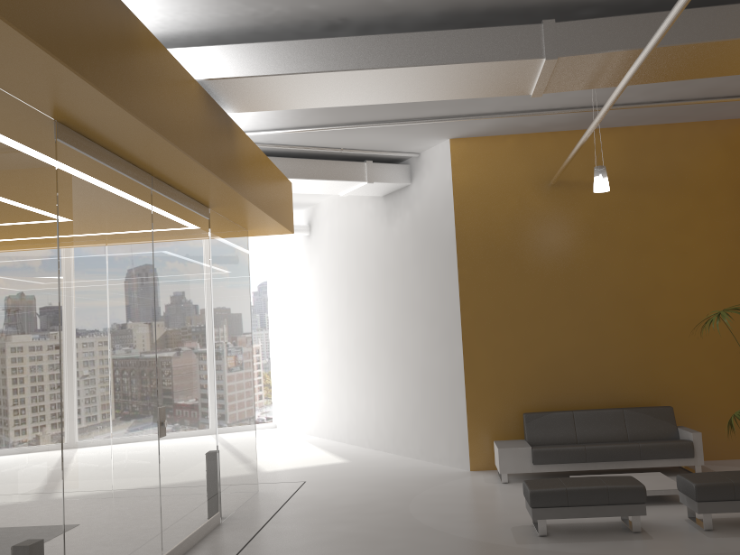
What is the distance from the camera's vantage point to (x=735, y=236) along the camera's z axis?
1055 cm

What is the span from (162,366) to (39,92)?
291 cm

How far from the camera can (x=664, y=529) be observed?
6.98 metres

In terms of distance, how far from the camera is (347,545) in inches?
278

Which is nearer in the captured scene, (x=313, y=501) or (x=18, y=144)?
(x=18, y=144)

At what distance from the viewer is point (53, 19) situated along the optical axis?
4.09 meters

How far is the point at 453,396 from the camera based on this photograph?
1098 centimetres

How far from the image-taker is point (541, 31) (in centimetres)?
656

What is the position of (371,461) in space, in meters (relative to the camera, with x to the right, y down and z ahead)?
(0.02, 2.75, 11.98)

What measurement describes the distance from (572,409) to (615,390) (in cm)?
61

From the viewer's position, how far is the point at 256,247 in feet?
59.4

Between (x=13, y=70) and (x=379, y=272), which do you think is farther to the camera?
(x=379, y=272)

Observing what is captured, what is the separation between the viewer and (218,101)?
737cm

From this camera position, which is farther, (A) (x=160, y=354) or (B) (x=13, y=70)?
(A) (x=160, y=354)

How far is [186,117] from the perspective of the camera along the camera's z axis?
624cm

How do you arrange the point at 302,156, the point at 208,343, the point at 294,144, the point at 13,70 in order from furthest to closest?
the point at 302,156
the point at 294,144
the point at 208,343
the point at 13,70

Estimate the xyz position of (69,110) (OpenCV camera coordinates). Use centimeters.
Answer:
(-185, -103, 495)

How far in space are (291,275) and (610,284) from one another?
7849 mm

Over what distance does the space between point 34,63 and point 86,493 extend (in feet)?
9.04

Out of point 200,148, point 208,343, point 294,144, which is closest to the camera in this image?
point 200,148

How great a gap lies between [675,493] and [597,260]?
11.9ft

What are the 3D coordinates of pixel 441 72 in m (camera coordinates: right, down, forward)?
(0.61, -1.74, 6.80)

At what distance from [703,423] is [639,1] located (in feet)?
19.7
